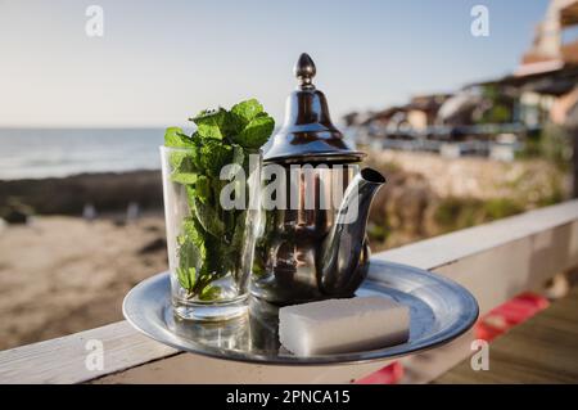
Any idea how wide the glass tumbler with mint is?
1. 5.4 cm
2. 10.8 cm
1

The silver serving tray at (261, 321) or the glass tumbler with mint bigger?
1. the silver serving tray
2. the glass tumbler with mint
1

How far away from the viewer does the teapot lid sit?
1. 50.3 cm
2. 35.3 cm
1

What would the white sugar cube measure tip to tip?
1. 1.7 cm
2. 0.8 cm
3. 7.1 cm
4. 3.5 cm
3

